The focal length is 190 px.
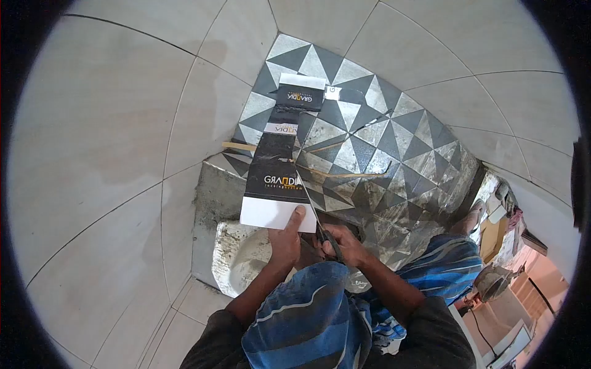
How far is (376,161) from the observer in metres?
0.669

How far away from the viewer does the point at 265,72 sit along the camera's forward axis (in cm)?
57.2

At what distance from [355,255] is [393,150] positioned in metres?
0.483

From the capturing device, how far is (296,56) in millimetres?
553

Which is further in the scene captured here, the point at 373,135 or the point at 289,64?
the point at 373,135

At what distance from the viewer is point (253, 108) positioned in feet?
2.001

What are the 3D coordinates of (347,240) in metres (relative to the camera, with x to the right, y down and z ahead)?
(0.101, 0.112, 0.368)

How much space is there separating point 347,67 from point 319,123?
23.6 centimetres

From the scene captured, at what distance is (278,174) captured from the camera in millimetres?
400

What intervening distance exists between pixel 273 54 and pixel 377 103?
0.411 meters

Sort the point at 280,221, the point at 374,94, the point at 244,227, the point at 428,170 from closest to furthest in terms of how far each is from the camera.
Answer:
the point at 280,221
the point at 244,227
the point at 374,94
the point at 428,170

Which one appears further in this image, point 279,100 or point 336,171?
point 336,171

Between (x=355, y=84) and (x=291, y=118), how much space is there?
262 mm

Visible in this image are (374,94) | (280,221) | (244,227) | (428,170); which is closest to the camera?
(280,221)

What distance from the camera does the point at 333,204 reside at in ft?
1.890

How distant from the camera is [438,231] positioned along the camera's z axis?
765mm

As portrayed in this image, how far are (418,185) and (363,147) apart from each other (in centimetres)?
30.9

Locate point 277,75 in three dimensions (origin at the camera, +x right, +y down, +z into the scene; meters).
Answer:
(-0.072, -0.381, 0.572)

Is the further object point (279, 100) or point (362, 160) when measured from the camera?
point (362, 160)

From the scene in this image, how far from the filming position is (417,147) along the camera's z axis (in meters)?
0.640

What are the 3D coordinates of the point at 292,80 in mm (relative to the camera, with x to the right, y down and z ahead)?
(-18, -360, 578)

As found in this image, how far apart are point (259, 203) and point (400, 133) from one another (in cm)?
58.1

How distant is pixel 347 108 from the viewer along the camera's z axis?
61.1cm
